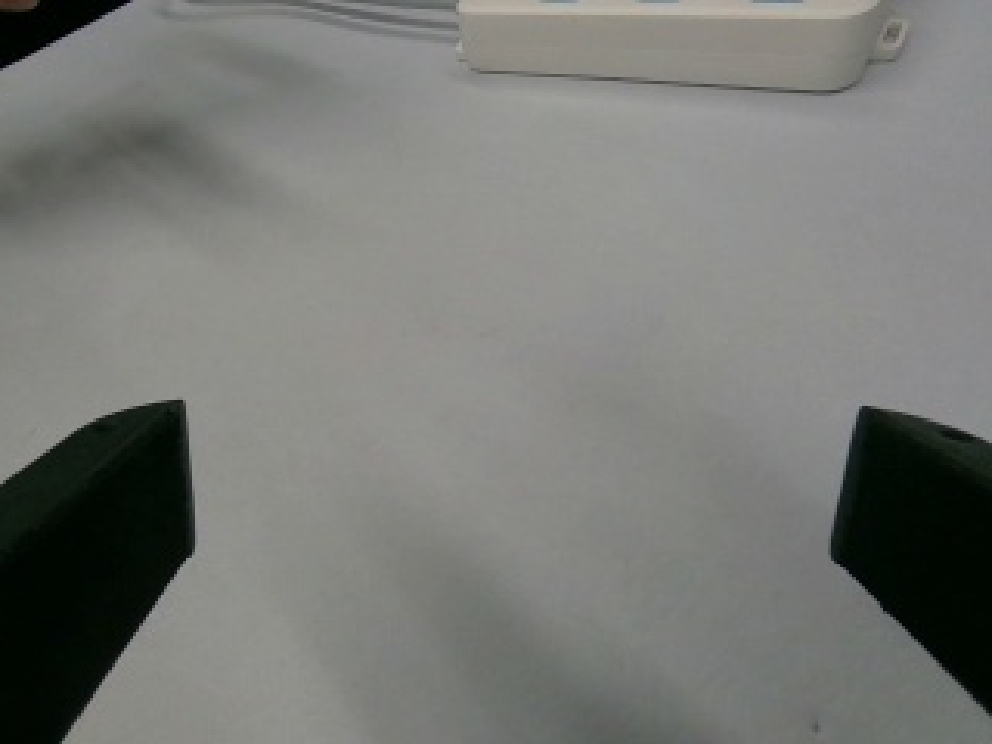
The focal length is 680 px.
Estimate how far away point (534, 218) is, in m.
0.238
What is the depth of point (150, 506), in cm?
8.2
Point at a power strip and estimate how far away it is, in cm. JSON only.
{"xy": [798, 44], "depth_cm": 23.4}
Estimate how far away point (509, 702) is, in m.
0.142
